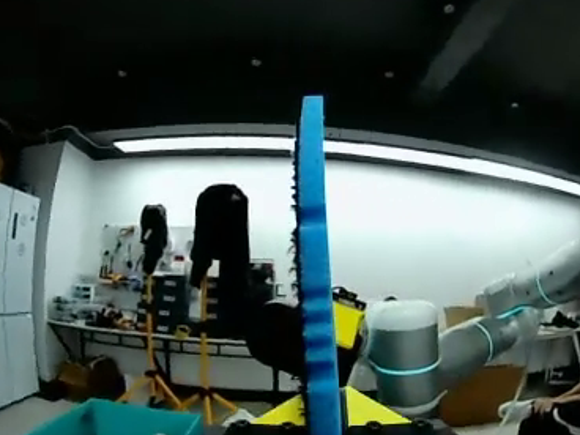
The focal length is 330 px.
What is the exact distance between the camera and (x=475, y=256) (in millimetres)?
3199

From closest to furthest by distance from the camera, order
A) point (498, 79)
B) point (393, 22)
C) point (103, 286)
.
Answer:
point (393, 22)
point (498, 79)
point (103, 286)

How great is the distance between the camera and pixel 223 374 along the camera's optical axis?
3005mm

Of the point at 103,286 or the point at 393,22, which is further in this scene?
the point at 103,286

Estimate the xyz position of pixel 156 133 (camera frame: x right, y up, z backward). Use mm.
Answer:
(-1376, 887, -3166)

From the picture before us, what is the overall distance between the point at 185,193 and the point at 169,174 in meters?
0.316

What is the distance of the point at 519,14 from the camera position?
1.753m

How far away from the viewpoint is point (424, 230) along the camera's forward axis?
3.263 metres

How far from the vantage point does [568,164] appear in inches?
120.92

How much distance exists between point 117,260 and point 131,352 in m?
0.981

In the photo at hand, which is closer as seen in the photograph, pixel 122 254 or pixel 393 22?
pixel 393 22

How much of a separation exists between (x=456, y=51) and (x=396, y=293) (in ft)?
7.594

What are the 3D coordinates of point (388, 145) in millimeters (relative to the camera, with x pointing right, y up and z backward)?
(928, 710, -3072)

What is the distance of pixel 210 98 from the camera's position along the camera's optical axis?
322.3 centimetres

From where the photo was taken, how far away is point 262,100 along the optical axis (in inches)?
126.38

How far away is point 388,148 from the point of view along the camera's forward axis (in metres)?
3.074

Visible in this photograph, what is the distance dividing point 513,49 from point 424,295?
8.468 feet

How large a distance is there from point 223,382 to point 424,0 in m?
3.801

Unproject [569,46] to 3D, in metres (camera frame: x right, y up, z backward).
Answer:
(2.265, 1.607, -1.807)

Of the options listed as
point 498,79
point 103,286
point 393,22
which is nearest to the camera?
point 393,22

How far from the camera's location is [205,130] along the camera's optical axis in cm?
314.9

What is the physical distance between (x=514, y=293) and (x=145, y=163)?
3764 millimetres

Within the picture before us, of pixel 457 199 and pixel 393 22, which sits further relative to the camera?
pixel 457 199
